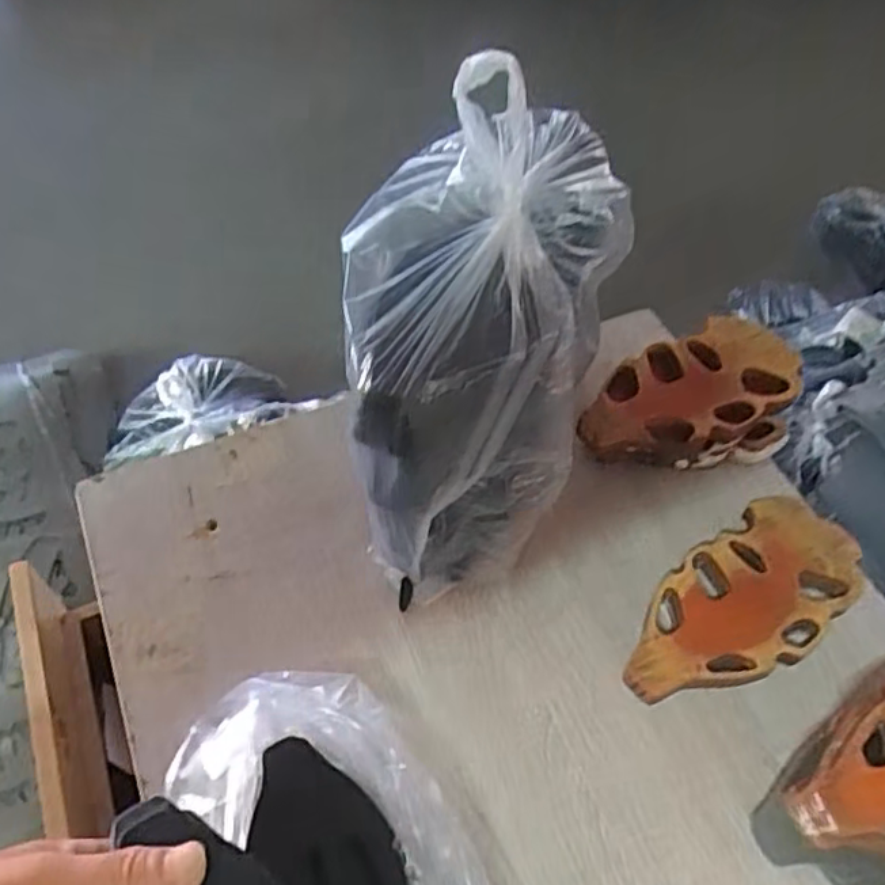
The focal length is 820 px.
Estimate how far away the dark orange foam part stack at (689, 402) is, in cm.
72.1
